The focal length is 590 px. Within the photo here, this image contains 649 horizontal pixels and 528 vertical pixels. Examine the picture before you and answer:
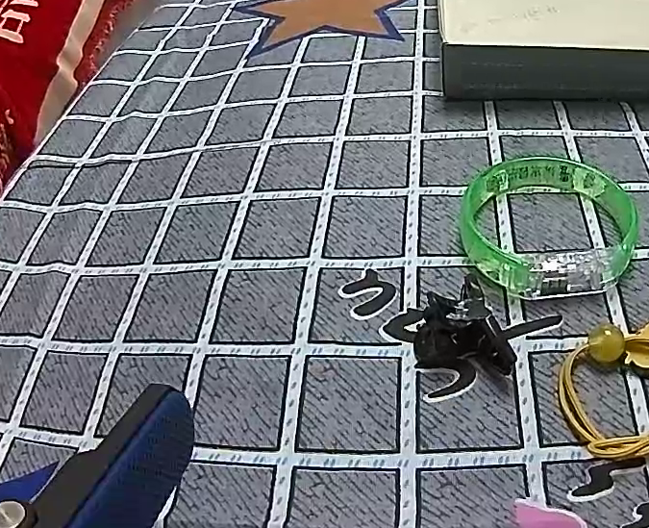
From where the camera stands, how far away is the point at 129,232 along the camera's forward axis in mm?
282

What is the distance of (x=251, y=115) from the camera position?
1.089ft

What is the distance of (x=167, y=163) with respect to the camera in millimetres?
315

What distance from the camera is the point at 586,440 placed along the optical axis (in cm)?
17.0

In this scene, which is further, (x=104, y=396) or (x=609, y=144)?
(x=609, y=144)

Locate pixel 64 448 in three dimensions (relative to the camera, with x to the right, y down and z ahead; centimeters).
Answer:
(-10.1, 7.0, 20.4)

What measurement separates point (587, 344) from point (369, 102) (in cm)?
19.4

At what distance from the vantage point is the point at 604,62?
10.97 inches

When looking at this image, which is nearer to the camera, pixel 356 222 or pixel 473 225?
pixel 473 225

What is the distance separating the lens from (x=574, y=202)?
0.25 meters

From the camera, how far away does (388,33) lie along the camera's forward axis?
1.270 feet

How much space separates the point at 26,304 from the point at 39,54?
2.786ft

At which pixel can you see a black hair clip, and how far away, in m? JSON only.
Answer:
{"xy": [465, 331], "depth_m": 0.193}

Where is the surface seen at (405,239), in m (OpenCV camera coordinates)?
(0.034, -0.010, 0.248)

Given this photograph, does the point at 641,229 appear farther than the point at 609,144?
No

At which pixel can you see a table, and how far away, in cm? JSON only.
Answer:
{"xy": [335, 159], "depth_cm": 29.3}

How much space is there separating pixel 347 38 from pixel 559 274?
25.0 cm

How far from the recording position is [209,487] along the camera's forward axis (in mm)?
185

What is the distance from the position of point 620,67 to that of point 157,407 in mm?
290

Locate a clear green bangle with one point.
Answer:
(548, 224)

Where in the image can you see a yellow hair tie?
(629,388)
